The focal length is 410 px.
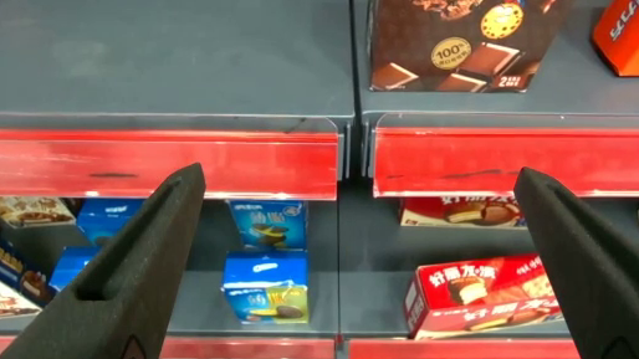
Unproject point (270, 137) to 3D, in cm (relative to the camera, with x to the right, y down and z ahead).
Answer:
(-2.6, -2.3, 21.9)

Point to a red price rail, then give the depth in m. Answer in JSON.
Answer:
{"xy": [137, 164], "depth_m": 0.231}

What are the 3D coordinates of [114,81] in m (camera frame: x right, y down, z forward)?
(-0.120, -0.058, 0.244)

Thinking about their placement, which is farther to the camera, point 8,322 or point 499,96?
point 8,322

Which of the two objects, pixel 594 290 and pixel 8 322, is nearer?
pixel 594 290

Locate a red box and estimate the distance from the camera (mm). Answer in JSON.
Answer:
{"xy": [479, 297], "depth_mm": 470}

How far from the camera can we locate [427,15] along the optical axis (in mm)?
191

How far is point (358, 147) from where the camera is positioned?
23.6 cm

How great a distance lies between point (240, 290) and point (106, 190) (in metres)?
0.271

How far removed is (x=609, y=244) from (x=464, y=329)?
0.491m

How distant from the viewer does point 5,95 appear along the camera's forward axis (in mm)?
239

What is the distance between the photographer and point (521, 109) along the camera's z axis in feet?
0.713

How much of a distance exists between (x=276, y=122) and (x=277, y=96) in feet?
0.062

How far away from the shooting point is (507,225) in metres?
0.633

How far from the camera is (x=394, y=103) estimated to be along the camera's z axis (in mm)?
223

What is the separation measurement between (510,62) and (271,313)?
0.439m

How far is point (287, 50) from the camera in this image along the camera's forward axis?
0.258m

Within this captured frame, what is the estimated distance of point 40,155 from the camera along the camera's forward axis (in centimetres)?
22.9

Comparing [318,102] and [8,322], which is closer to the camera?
[318,102]
